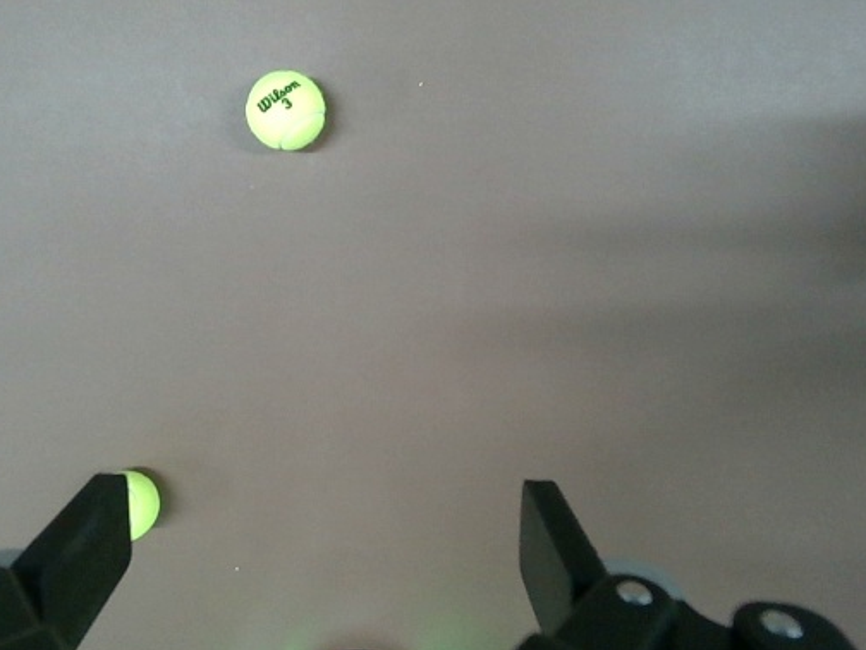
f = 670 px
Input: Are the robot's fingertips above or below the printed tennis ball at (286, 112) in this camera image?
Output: below
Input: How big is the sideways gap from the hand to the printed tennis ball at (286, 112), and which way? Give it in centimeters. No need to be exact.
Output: 6 centimeters left
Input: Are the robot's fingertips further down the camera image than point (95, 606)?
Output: no
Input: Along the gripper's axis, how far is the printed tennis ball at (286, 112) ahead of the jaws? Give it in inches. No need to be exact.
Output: 16 inches
